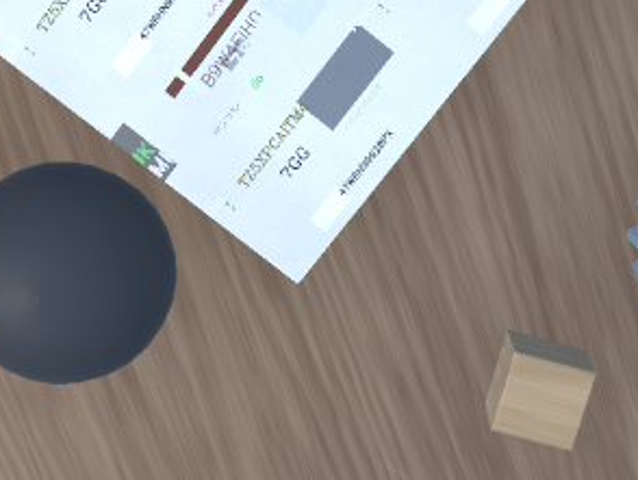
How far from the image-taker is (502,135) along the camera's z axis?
1.263ft

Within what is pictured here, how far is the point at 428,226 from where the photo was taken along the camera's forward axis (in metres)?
0.39

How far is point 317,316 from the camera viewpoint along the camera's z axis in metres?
0.40

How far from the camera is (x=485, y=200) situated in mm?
389

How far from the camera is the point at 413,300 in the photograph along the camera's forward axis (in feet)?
1.30

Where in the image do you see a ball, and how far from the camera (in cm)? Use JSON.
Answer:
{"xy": [61, 272], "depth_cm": 33.4}

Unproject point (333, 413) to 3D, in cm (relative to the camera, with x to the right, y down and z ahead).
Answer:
(0.5, 5.8, 40.7)

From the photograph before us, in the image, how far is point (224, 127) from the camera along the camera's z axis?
0.36 meters

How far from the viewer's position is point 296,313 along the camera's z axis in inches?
15.77

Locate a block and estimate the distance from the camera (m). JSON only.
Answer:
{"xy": [541, 389], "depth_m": 0.374}

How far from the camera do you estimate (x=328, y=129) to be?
14.22 inches
